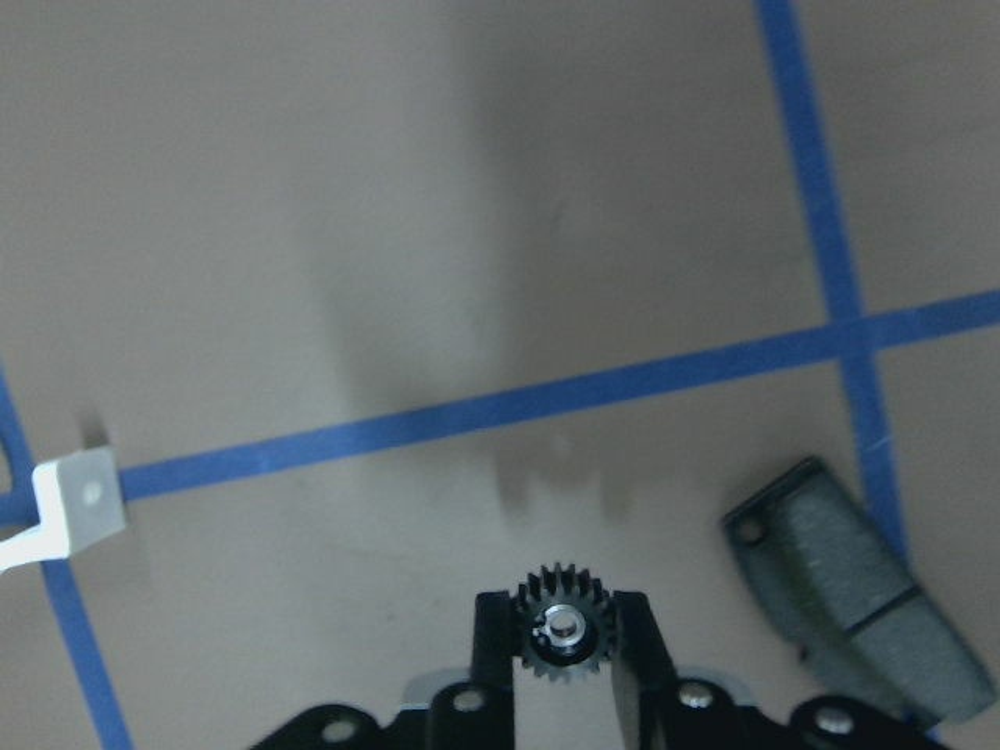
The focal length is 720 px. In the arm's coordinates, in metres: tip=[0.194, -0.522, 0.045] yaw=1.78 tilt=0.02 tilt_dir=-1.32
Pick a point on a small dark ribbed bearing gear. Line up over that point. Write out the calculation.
Small dark ribbed bearing gear: at (564, 608)
Going straight down, the gripper lands at: (560, 637)
Offset right in the picture ≈ 0.000 m
Offset up in the picture ≈ 0.011 m
Picture right, in the arm's axes = (cos(yaw), sin(yaw)) = (cos(1.78), sin(1.78)) = (-0.208, 0.978)
Picture up, in the arm's axes = (-sin(yaw), cos(yaw)) = (-0.978, -0.208)
Move = offset right × picture right + offset up × picture up = 0.000 × (-0.208, 0.978) + 0.011 × (-0.978, -0.208) = (-0.011, -0.002) m
New position = tip + move = (0.194, -0.522) + (-0.011, -0.002) = (0.183, -0.524) m
Distance to move = √((-0.011)² + (-0.002)²) = 0.011 m
Lined up already (within 0.02 m)? 0.011 < 0.02, so yes
